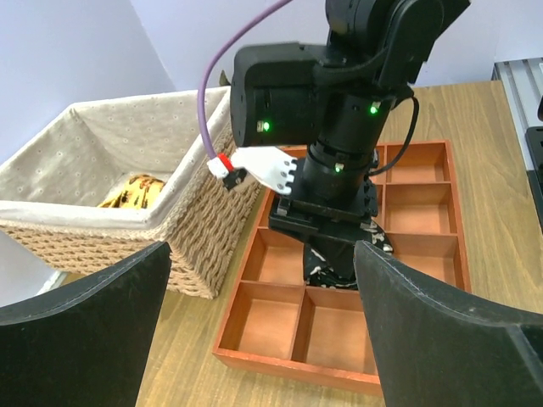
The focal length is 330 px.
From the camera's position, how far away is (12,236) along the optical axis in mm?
517

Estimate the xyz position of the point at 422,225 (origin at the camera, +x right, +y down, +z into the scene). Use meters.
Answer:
(0.203, 0.024, 0.451)

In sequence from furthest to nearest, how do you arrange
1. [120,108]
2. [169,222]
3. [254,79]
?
[120,108]
[169,222]
[254,79]

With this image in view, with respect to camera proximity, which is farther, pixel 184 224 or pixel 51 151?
pixel 51 151

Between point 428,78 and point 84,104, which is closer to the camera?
point 84,104

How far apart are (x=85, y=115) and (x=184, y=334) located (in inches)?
17.53

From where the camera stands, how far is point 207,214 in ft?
1.433

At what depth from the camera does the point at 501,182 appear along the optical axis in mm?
465

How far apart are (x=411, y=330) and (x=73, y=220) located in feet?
1.314

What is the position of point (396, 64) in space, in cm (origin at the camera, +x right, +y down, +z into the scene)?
(8.0, -9.3, 21.4)

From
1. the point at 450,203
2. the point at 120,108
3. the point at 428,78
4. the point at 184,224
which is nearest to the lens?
the point at 184,224

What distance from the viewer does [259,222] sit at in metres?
0.478

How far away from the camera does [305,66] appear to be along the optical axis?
22.3 centimetres

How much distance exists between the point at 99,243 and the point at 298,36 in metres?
0.566

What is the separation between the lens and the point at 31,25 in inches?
21.95

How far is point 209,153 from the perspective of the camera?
1.066ft

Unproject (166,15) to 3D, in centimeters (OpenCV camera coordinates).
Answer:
(-24.2, -43.5, 74.5)

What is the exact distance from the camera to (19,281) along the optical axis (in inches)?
21.55

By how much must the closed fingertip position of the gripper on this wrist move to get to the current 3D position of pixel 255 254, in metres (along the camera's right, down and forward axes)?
(-0.019, 0.047, 0.313)

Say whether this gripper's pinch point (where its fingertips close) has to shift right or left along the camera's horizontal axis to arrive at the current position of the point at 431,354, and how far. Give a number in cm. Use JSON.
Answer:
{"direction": "right", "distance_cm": 4.3}

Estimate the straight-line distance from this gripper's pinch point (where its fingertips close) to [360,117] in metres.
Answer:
0.147

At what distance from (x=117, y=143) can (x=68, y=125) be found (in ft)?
0.283

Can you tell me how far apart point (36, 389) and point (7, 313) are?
0.018 meters

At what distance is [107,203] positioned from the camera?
0.590m

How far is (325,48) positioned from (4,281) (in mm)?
599

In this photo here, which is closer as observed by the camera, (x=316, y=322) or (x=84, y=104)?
(x=316, y=322)

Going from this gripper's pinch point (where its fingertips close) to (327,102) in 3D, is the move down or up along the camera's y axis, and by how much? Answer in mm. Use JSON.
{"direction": "up", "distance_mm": 96}
